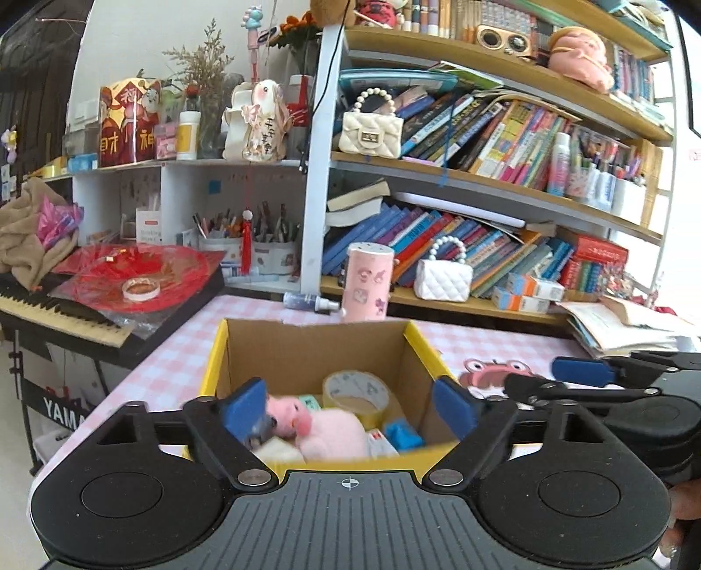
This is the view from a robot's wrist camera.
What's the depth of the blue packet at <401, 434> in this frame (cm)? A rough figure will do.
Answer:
about 36 cm
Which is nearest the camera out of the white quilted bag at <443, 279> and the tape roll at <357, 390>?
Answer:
the tape roll
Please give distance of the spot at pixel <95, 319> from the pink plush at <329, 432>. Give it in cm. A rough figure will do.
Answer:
about 52 cm
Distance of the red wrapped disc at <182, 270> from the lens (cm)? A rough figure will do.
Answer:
about 64 cm
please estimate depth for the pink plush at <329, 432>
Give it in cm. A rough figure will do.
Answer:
about 28 cm
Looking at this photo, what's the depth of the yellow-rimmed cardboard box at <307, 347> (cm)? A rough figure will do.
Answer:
about 40 cm
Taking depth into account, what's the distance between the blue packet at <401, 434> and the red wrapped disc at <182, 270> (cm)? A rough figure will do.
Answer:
about 56 cm
